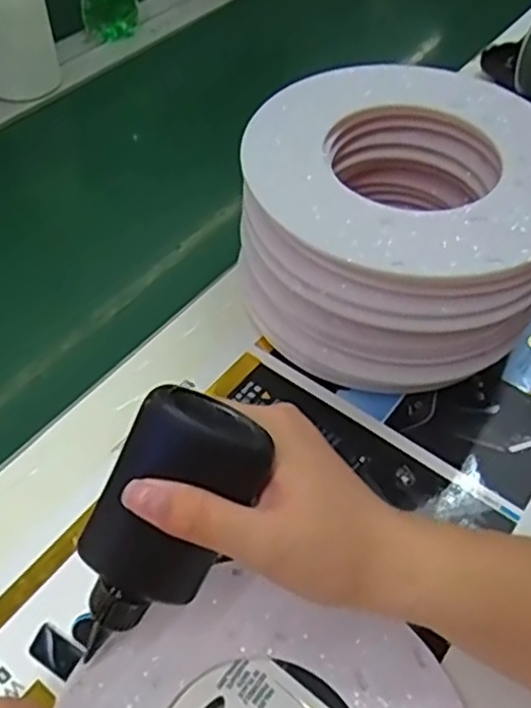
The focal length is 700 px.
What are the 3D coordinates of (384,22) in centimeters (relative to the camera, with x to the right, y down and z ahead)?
(22.9, -63.6, 129.8)

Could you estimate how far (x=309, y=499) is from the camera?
0.928ft

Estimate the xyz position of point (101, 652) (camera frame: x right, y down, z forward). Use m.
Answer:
(-0.080, 0.144, 0.351)

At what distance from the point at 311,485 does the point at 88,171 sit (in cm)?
64.5

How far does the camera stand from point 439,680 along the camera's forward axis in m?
0.346

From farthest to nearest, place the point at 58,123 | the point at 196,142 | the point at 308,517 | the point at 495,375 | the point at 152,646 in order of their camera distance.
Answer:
1. the point at 196,142
2. the point at 58,123
3. the point at 495,375
4. the point at 152,646
5. the point at 308,517

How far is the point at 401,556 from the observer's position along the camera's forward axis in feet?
0.969

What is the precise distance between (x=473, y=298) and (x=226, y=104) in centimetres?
61.9

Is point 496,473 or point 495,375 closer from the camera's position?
point 496,473

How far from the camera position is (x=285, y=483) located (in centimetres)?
28.4

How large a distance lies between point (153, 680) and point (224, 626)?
0.041 m

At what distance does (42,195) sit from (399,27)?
2.805 feet

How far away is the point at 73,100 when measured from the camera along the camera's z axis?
0.760m

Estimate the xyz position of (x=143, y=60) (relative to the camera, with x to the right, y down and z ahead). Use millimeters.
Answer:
(-146, -352, 812)

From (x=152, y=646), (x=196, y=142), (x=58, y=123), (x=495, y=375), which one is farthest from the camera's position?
(x=196, y=142)

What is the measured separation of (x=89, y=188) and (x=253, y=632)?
0.620 metres

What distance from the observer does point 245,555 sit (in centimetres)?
27.5

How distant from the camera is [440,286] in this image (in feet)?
1.158

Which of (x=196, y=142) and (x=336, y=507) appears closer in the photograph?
(x=336, y=507)

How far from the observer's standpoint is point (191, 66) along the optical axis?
841mm

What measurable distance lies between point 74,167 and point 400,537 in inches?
25.69

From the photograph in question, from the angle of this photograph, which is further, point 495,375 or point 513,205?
point 495,375

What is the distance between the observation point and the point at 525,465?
43.1 cm
